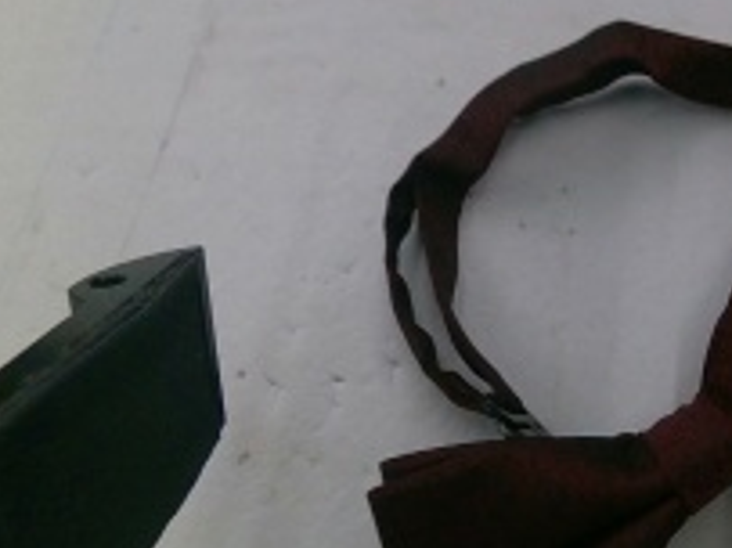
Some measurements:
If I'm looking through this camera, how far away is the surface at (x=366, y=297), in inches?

Roughly 7.8 inches from the viewpoint.

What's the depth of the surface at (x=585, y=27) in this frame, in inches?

8.2 inches from the camera.

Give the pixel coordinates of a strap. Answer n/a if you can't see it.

(x=596, y=59)

